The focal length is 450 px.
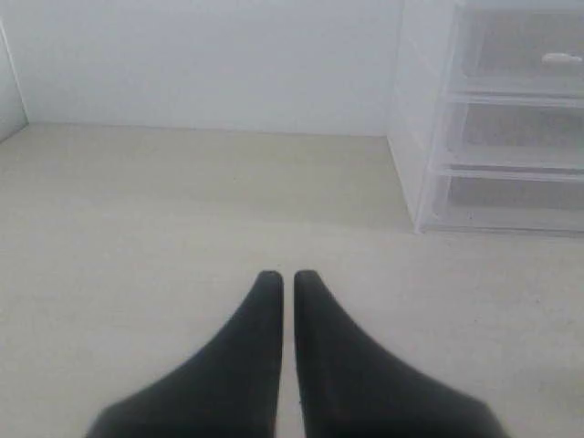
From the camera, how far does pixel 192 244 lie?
0.450m

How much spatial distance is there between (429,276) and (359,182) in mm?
186

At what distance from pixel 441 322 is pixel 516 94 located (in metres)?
0.209

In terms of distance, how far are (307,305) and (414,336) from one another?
286mm

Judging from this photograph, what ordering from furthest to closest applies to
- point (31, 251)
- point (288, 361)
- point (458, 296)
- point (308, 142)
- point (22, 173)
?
1. point (308, 142)
2. point (22, 173)
3. point (31, 251)
4. point (458, 296)
5. point (288, 361)

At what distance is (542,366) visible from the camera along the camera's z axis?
328mm

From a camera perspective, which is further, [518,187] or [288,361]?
[518,187]

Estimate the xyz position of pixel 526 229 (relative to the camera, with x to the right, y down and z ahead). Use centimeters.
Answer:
(24.2, 3.2, 46.5)

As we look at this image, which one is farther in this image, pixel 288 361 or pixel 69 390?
pixel 69 390

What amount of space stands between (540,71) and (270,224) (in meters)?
0.288

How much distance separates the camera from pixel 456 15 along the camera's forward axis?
1.238ft

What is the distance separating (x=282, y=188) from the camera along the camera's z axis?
0.549 m

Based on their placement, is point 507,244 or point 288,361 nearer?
point 288,361

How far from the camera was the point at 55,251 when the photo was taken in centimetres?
43.7

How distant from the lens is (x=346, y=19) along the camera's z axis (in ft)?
2.000

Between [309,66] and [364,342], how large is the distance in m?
0.605

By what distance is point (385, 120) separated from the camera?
0.677 meters

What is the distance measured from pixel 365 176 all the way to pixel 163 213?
0.255 m

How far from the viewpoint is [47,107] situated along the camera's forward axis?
709 millimetres

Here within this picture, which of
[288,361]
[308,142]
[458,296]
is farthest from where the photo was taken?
[308,142]

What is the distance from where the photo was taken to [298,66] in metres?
0.646

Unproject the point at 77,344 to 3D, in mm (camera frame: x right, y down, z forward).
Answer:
(-160, 109, 340)

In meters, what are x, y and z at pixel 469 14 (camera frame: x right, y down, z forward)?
(0.147, -0.151, 0.371)
